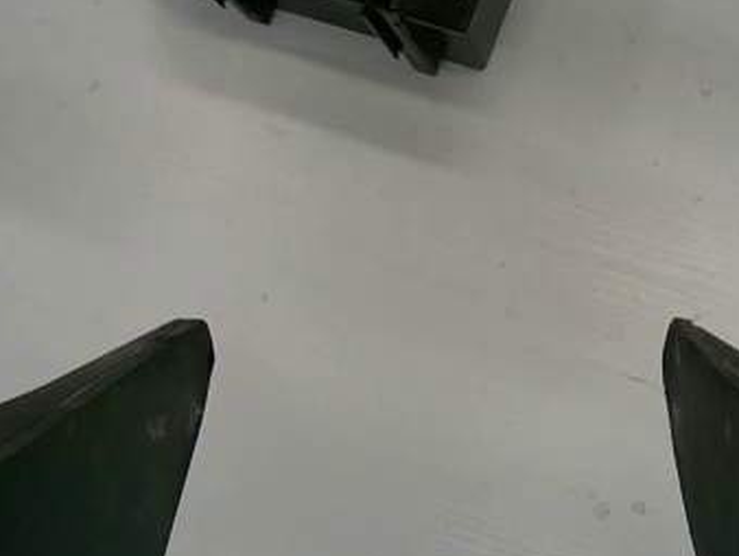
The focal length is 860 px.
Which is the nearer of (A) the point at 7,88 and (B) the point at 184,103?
(B) the point at 184,103

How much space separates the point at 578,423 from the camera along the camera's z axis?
1.171 feet

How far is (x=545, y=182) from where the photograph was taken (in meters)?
0.374

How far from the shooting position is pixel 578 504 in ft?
1.159

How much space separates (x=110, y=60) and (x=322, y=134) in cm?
12.3

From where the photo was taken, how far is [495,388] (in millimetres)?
369

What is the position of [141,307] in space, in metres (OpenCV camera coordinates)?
(-0.107, 0.014, 0.424)

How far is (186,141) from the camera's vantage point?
42.8cm

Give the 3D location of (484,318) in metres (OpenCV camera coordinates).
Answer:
(0.051, 0.018, 0.374)

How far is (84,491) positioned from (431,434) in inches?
10.86

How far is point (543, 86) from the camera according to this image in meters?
0.379

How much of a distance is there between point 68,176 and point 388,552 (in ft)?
0.793

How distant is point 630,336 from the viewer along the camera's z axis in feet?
1.164

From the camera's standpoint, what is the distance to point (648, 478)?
1.135 feet

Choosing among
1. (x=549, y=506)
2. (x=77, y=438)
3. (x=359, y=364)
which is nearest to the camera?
(x=77, y=438)

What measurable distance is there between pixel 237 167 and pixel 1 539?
33.7 cm

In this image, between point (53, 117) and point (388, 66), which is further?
point (53, 117)

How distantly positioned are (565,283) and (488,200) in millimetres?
51

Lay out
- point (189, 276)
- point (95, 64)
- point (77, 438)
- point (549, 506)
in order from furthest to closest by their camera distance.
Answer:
point (95, 64) → point (189, 276) → point (549, 506) → point (77, 438)

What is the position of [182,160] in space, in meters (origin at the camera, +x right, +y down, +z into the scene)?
(-0.090, -0.057, 0.427)

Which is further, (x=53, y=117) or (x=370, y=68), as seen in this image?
(x=53, y=117)

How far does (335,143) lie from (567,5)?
0.409 ft

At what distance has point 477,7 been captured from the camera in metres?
0.328
